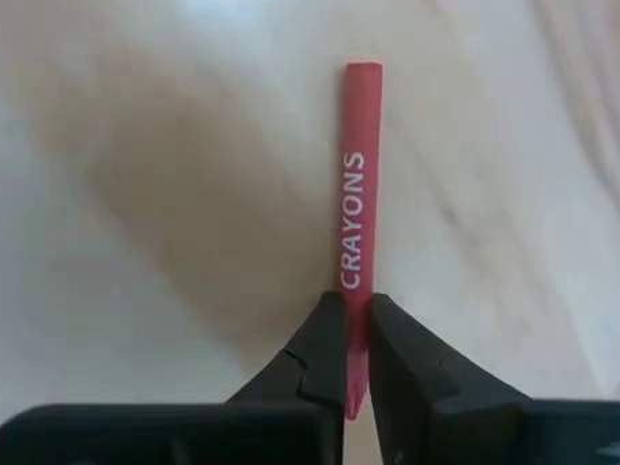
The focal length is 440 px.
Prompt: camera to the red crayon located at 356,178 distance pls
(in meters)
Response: 0.094 m or so.

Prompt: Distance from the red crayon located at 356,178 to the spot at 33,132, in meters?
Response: About 0.062 m, straight-line.

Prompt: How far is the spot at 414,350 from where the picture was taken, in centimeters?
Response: 7.5 cm from the camera.

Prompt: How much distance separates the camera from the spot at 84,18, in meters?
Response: 0.075 m, roughly.

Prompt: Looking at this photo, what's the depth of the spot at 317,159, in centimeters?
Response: 9.4 cm or so.

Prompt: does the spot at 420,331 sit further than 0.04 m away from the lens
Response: Yes

